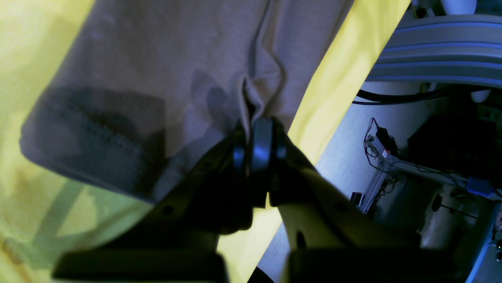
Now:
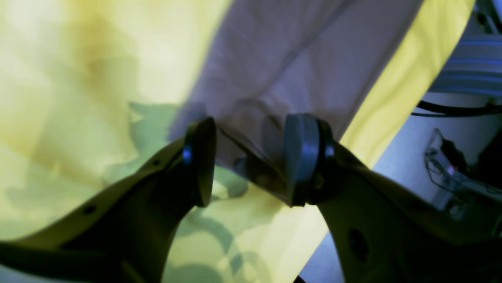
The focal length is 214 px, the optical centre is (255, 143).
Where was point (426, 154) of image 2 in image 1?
[365, 141]
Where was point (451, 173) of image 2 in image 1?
[385, 156]
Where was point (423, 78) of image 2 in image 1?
[364, 63]
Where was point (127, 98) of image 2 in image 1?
out of view
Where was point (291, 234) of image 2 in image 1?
[235, 243]
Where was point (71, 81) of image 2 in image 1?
out of view
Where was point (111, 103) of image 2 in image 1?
out of view
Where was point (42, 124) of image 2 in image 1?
out of view
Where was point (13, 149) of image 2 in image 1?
out of view
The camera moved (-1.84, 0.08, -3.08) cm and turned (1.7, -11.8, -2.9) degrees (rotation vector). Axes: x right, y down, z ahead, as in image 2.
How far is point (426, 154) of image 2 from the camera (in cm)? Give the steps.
In image 1: (365, 141)
Lens distortion: small
Without the rotation = (365, 141) rotated by (-1.7, 11.8, 2.9) degrees = (428, 155)
Disparity in x = 428 - 426 = 2 px, too small to triangulate
Estimated depth ~ 127.2 cm
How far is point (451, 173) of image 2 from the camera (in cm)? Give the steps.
In image 1: (385, 156)
Lens distortion: small
Without the rotation = (385, 156) rotated by (-1.7, 11.8, 2.9) degrees = (454, 174)
Disparity in x = 454 - 451 = 3 px, too small to triangulate
Estimated depth ~ 135.4 cm
